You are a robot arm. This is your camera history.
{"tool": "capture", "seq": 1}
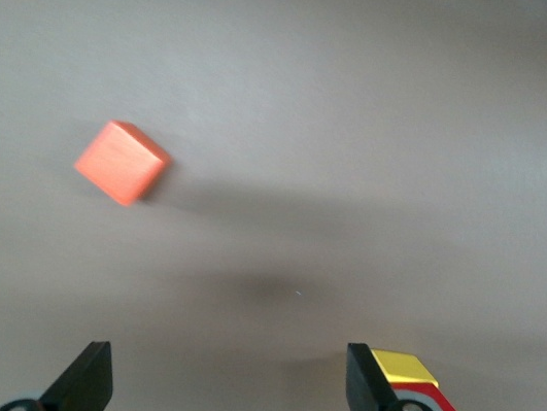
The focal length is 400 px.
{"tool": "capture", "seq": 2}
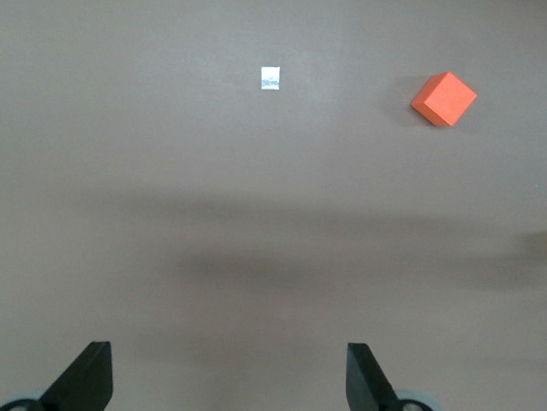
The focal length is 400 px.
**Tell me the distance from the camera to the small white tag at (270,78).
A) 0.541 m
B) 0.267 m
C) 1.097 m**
A

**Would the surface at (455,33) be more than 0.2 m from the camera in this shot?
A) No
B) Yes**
B

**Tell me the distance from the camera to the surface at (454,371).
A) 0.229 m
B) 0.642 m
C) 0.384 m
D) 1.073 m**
B

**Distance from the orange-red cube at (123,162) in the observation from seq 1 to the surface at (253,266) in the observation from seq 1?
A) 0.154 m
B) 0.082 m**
A

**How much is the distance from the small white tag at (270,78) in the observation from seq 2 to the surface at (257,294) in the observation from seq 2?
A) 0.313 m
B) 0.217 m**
A

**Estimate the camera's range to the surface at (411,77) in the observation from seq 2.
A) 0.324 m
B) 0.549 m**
B

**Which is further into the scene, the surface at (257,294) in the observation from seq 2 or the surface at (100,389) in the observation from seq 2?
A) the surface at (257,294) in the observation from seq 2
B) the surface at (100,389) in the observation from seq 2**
A

